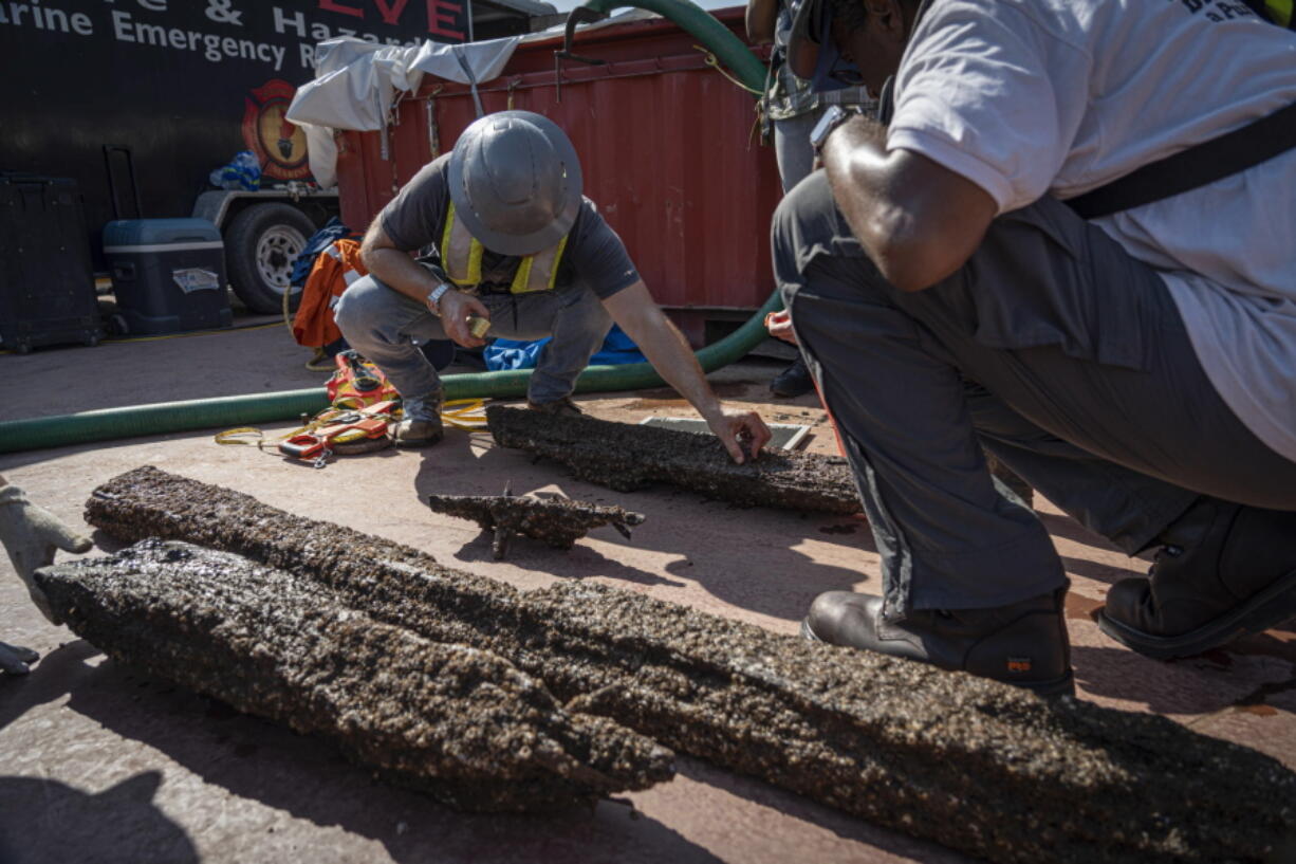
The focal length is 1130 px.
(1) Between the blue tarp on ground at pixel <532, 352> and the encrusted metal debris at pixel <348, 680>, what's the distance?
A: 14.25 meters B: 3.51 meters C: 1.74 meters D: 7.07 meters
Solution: C
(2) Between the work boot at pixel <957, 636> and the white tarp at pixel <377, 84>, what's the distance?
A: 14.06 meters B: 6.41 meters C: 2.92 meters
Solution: C
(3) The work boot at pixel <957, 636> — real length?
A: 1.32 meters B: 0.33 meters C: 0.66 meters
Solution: B
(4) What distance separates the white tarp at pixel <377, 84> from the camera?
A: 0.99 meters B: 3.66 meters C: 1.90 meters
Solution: B
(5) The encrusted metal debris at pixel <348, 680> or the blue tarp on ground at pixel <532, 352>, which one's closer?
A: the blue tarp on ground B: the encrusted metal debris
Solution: B
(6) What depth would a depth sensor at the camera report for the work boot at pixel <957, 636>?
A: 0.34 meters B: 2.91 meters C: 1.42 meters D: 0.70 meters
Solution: C
